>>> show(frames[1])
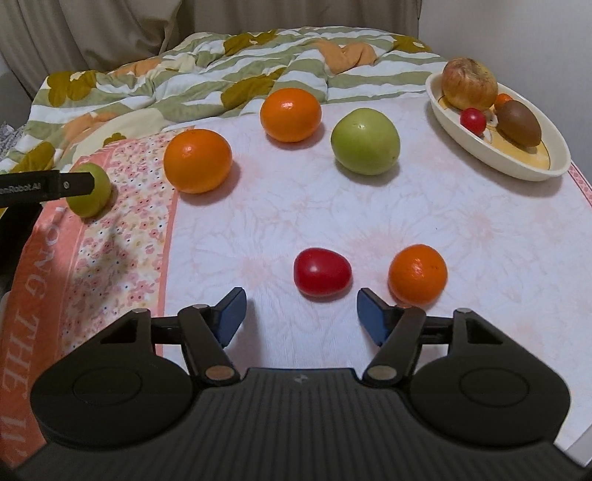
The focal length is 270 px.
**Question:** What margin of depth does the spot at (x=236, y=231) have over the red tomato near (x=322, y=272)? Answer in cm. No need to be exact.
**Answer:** 5 cm

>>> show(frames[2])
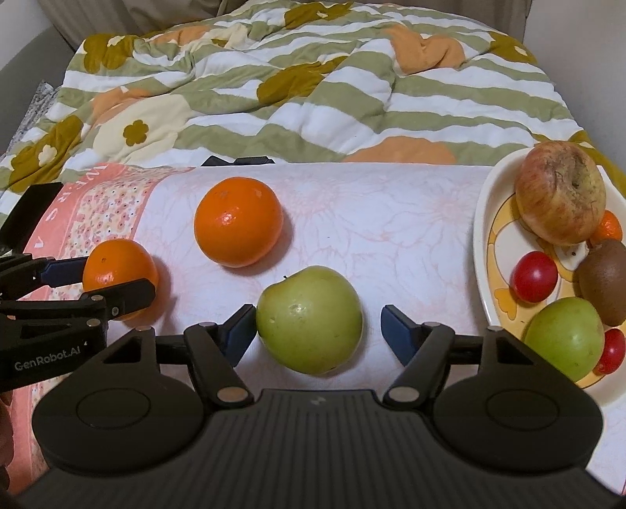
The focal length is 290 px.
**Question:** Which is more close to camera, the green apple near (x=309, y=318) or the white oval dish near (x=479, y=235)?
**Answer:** the green apple

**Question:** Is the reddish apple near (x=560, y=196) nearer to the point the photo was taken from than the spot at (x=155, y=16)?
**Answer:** yep

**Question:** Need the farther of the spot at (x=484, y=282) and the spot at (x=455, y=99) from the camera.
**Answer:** the spot at (x=455, y=99)

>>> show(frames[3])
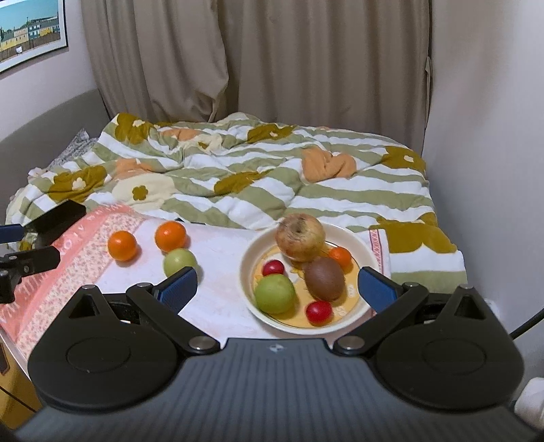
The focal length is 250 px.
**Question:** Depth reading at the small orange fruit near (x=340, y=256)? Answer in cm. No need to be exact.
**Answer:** 35 cm

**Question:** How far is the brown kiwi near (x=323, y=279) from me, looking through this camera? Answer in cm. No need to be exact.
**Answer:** 31 cm

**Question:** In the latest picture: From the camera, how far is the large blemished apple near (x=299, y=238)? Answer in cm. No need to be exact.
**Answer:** 35 cm

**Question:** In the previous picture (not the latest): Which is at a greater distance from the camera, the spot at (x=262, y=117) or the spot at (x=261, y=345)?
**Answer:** the spot at (x=262, y=117)

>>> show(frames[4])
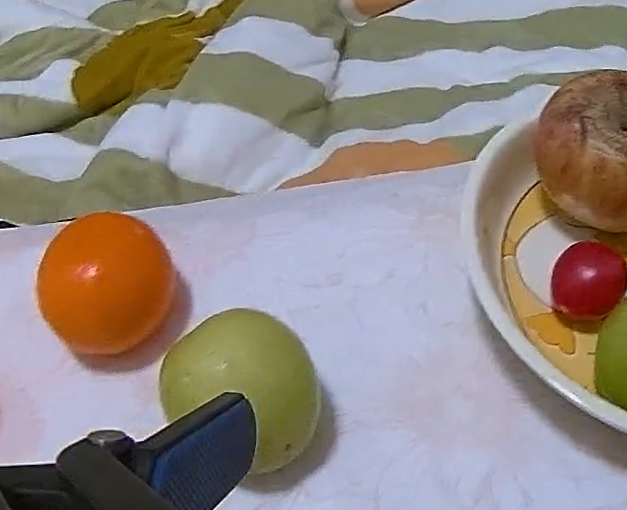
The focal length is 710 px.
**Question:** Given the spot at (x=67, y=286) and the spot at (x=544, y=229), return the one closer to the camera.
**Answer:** the spot at (x=67, y=286)

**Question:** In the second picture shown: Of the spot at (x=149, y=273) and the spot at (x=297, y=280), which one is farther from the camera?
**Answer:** the spot at (x=149, y=273)

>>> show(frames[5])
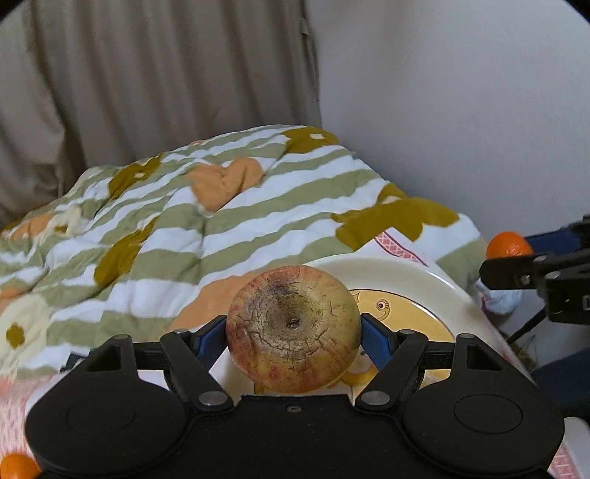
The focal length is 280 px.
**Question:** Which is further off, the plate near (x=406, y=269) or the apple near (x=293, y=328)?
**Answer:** the plate

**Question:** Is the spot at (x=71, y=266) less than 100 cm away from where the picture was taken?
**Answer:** yep

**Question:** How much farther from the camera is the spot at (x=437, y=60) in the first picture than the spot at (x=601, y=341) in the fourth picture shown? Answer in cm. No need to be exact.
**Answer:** 50 cm

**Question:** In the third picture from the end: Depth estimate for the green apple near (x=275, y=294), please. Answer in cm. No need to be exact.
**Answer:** 30 cm

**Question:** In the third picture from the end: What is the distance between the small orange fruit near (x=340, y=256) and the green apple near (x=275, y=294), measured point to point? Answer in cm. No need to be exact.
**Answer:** 12 cm

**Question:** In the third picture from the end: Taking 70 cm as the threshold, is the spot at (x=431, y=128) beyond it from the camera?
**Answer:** yep

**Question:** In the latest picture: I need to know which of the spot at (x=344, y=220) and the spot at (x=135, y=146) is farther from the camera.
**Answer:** the spot at (x=135, y=146)

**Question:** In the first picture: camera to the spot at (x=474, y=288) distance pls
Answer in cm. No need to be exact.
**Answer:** 16 cm

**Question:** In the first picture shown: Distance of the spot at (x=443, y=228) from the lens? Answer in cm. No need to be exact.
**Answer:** 19 cm

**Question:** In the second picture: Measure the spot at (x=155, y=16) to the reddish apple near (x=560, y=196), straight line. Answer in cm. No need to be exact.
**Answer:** 141 cm

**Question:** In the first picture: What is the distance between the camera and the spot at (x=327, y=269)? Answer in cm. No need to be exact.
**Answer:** 16 cm

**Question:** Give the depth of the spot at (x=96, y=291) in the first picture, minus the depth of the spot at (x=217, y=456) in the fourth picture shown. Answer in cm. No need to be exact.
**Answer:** 4 cm

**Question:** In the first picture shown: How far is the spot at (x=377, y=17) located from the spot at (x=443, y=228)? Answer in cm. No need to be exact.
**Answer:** 144 cm

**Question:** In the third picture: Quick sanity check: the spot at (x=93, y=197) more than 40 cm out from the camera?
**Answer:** yep

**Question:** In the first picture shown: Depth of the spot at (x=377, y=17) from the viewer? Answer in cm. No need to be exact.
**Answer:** 109 cm

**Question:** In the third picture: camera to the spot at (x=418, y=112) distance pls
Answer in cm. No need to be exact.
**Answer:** 111 cm

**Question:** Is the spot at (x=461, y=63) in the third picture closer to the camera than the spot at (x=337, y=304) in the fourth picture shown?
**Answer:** nope

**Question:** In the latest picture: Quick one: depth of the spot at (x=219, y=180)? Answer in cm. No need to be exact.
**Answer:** 70 cm

